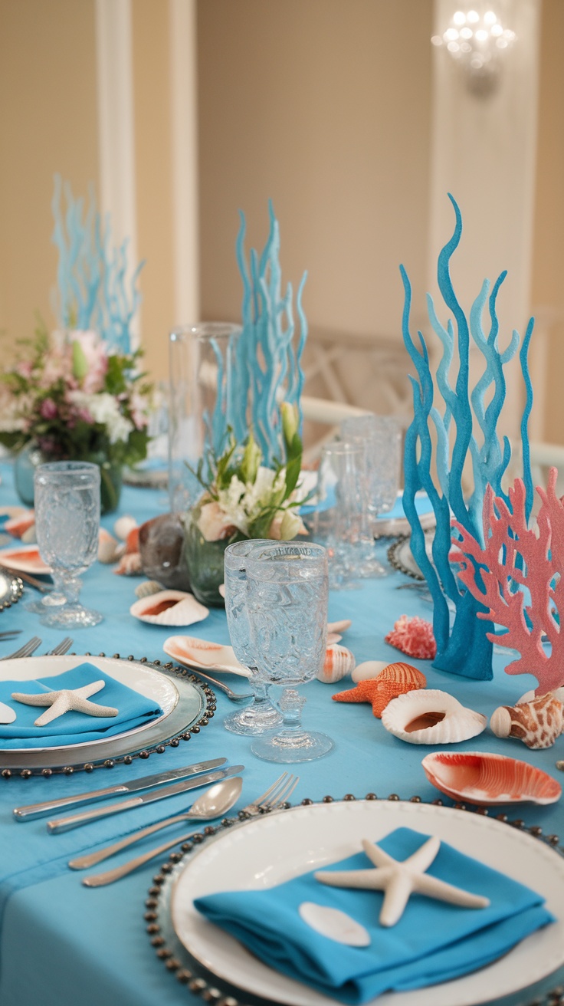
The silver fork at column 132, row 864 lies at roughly 100.0 centimetres from the camera.
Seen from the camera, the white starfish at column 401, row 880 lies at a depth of 93.3 centimetres.
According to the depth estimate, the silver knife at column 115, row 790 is 109.4 centimetres from the camera.
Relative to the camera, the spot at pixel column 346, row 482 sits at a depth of 162.2 centimetres.
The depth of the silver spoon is 106.3 centimetres.
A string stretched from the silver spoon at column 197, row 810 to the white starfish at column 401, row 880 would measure 18.1 centimetres.
